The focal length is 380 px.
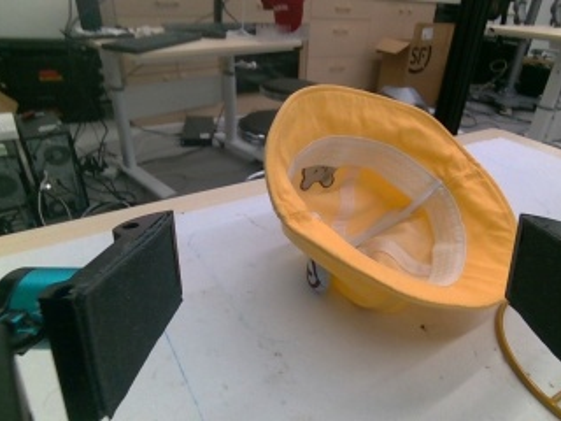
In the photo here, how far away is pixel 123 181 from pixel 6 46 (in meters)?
1.078

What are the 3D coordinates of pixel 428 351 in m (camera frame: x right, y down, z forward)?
(0.108, 0.103, 0.269)

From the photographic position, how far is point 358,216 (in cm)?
37.3

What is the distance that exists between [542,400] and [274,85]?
5.719ft

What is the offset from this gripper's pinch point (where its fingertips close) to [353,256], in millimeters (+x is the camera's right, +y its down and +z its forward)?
(27, 21, 115)

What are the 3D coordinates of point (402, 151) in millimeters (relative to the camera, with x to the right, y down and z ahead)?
(114, -55, 350)

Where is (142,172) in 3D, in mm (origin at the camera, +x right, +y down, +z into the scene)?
(-627, -173, 1786)

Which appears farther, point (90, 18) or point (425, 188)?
point (90, 18)

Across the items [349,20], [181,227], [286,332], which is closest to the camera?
[286,332]

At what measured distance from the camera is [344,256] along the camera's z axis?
0.733ft

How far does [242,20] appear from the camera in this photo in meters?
1.880

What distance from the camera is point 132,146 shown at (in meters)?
1.793

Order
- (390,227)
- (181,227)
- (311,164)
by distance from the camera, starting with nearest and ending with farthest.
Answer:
(311,164) → (390,227) → (181,227)

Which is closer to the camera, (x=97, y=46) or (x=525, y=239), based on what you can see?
(x=525, y=239)

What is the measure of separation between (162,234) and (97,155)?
81.67 inches

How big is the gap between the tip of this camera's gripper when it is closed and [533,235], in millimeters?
51

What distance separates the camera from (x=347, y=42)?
9.311 ft

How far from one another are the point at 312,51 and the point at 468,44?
5.142ft

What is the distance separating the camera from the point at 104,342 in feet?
0.214

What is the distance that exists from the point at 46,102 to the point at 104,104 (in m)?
0.305

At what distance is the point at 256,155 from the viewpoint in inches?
80.40

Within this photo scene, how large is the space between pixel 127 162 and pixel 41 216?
1.735 ft

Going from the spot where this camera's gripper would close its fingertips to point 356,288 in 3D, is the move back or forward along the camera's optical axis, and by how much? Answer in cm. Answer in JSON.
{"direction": "forward", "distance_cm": 15.1}

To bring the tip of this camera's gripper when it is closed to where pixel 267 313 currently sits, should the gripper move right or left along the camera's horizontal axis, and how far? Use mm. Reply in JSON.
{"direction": "left", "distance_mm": 27}

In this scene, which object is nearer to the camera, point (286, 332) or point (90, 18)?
point (286, 332)

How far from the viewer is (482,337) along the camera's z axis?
0.281 metres

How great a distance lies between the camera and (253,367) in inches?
10.14
